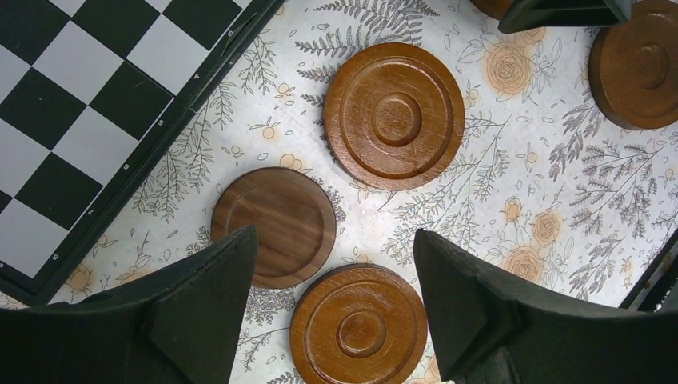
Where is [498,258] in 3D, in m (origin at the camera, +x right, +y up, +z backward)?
(0.136, -0.054, -0.294)

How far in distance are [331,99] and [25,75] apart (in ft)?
0.611

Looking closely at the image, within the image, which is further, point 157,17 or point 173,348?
point 157,17

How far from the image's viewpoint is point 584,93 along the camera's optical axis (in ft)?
0.974

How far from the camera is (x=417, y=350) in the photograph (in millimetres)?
276

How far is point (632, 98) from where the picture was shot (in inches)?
11.63

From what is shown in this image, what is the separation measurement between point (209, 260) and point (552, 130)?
303 mm

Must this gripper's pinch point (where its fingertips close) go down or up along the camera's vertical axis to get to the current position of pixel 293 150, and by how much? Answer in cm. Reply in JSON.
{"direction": "up", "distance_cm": 5.3}

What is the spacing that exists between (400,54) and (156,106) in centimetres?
17.2

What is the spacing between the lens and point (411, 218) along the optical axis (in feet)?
0.907

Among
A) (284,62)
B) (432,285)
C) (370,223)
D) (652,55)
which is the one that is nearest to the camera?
(432,285)

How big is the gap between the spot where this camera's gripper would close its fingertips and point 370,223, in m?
0.124

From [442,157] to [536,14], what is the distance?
0.374 feet

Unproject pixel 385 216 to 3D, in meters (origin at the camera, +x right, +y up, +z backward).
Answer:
(0.036, -0.016, -0.272)

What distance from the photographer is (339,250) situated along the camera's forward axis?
26.8cm

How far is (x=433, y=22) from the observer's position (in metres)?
0.267

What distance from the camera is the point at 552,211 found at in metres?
0.300

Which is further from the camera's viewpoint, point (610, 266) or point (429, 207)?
point (610, 266)

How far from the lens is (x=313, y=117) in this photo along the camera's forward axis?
0.256m

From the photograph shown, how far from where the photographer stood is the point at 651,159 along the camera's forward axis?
0.316 meters

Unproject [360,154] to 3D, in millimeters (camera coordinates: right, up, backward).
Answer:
(15, 31, -255)

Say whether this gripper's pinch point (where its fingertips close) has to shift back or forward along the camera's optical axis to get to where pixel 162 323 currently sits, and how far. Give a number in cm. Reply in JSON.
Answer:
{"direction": "back", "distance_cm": 7.9}

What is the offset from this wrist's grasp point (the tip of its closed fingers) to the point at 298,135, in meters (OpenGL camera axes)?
(-0.029, 0.063, -0.106)

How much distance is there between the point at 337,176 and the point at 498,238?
15.0cm

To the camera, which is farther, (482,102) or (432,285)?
(482,102)

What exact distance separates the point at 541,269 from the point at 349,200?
186mm

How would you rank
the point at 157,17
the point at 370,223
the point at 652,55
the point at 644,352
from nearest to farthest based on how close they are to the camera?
the point at 644,352
the point at 157,17
the point at 370,223
the point at 652,55
